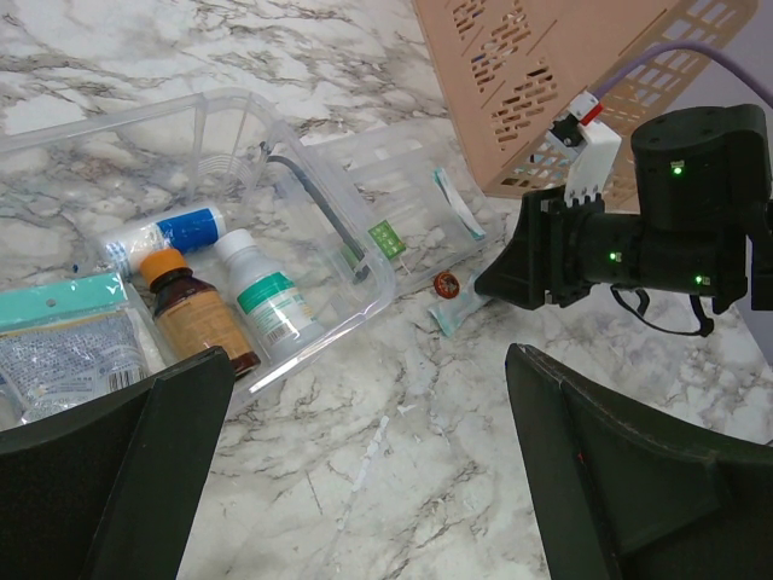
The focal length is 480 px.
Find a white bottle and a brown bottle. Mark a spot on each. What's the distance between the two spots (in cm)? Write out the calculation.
White bottle: pixel (263, 293), depth ≈ 32.6 cm
Brown bottle: pixel (191, 314), depth ≈ 29.7 cm
Gap in the image plane ≈ 4.1 cm
Depth gap = 32.6 − 29.7 = 2.9 cm
Distance = √(gap in the image plane² + depth gap²) = √(4.1² + 2.9²) = 5.0 cm
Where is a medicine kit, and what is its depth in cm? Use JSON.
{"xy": [232, 236], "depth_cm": 34.2}
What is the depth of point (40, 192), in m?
0.33
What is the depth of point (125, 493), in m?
0.09
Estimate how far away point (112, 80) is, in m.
0.39
